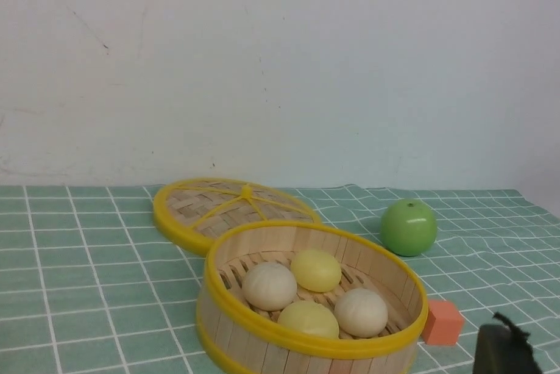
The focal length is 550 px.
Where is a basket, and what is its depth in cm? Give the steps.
Pixel: (281, 360)
Endpoints: (202, 283), (416, 346)
Apparent size = √((416 − 202)² + (346 − 283)²) = 223 px
Real size ≈ 19.9 cm
Distance = focal length × real size ÷ apparent size = 550 × 19.9 ÷ 223 = 49.1 cm
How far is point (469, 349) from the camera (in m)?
0.62
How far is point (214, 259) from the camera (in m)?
0.51
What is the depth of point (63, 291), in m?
0.51
